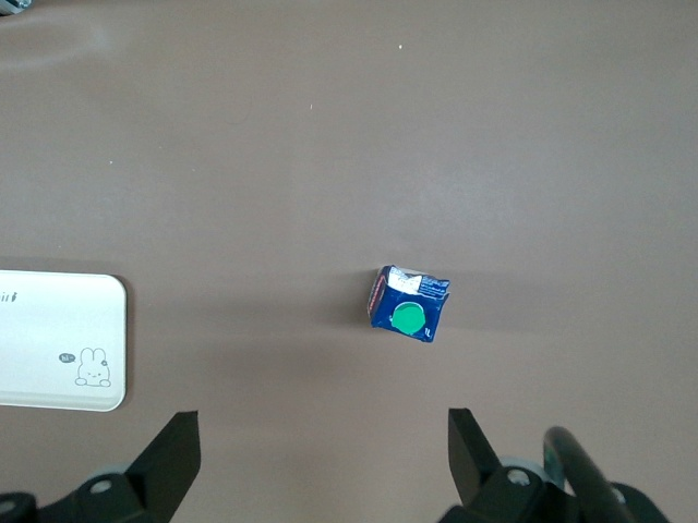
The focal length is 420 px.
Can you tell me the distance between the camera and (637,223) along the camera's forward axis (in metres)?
0.60

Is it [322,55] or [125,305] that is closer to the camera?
[322,55]

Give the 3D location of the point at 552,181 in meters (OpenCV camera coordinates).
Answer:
(0.290, -0.118, 0.606)

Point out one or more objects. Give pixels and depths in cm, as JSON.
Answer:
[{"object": "milk", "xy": [409, 306], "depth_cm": 43.3}, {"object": "tray", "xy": [55, 328], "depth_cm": 66.7}]

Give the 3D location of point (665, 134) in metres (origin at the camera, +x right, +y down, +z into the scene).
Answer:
(0.444, -0.182, 0.591)

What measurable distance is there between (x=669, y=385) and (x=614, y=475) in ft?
0.51

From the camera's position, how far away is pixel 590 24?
59.0 centimetres

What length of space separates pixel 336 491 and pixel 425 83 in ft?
2.09

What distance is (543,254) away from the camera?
612 millimetres

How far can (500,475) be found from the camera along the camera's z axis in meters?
0.11

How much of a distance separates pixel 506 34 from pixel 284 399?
63.4cm

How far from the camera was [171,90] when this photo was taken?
0.64 m

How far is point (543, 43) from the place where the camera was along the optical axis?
597mm

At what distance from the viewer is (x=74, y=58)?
25.66 inches

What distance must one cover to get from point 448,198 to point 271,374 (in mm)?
379

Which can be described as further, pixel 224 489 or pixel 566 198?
pixel 224 489

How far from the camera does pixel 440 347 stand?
2.070 feet
